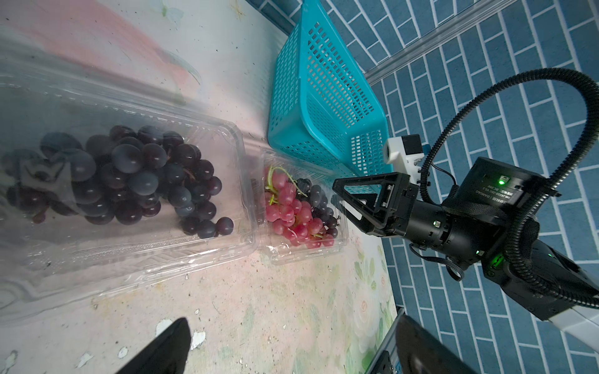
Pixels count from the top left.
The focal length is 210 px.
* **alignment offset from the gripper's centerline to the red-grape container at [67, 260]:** 17.2 cm left, 2.2 cm down
